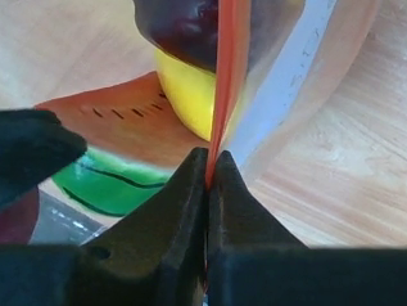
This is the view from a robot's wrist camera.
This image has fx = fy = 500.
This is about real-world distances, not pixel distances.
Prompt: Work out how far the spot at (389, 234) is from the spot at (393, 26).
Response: 16.4 cm

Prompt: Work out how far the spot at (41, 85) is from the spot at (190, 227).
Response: 39.0 cm

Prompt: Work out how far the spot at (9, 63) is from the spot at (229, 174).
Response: 38.4 cm

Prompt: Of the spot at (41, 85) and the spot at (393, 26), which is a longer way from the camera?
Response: the spot at (41, 85)

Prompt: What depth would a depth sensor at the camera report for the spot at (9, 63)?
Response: 45.1 cm

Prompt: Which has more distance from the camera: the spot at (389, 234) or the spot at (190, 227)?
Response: the spot at (389, 234)

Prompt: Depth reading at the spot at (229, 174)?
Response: 12.2 cm

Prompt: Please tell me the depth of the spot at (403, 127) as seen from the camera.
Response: 35.9 cm

